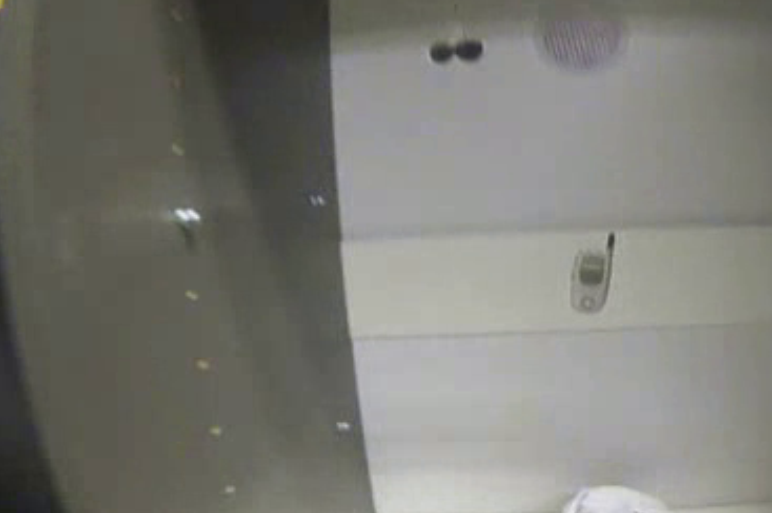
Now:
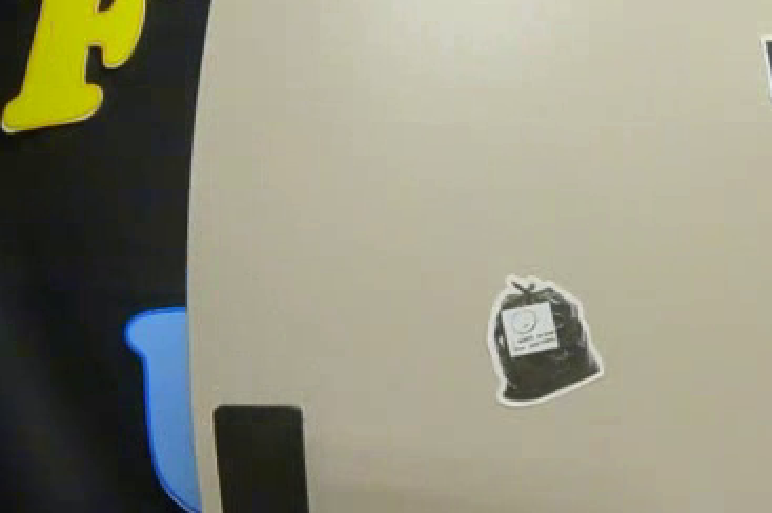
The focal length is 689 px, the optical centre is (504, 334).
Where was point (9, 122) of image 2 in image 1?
out of view
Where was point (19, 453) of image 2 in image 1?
out of view
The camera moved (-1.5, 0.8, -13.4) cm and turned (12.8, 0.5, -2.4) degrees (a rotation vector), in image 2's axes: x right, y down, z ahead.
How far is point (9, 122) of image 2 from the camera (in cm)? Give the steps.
In image 1: out of view, so can't triangulate
Depth by eye ≈ 70.8 cm
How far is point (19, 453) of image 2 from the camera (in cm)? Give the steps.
In image 1: out of view, so can't triangulate
Depth by eye ≈ 70.2 cm
